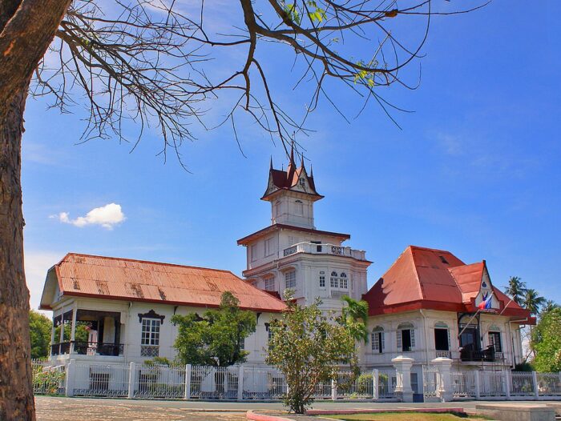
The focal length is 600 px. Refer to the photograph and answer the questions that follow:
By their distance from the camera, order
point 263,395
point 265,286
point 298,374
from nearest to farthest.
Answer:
point 298,374
point 263,395
point 265,286

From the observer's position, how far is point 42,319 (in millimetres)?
53156

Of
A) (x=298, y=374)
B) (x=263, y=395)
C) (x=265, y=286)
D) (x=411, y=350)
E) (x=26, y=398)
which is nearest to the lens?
(x=26, y=398)

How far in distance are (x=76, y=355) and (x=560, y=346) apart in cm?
3050

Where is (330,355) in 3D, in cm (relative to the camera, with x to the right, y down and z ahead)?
(126, 367, 1505)

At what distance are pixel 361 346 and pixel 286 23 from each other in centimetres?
3629

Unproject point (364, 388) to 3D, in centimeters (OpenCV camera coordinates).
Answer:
(377, 802, 2686)

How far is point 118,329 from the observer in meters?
29.8

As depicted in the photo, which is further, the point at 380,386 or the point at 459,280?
the point at 459,280

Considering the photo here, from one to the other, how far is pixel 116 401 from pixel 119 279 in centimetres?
1241

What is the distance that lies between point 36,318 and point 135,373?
33262 mm

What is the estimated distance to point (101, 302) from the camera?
28688 mm

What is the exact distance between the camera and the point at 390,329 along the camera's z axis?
3809 cm

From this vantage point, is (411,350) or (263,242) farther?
(263,242)

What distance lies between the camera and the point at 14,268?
12.2 ft

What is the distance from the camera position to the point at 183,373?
2428 centimetres

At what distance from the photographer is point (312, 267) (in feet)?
129

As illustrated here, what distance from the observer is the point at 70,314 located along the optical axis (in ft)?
94.6

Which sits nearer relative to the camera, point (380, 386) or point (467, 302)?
point (380, 386)

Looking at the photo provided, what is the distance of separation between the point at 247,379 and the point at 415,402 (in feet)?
23.4

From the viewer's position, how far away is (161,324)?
98.4ft

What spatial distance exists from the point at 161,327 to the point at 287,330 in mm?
15649

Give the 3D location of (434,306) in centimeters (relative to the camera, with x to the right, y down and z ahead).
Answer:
(921, 577, 3566)
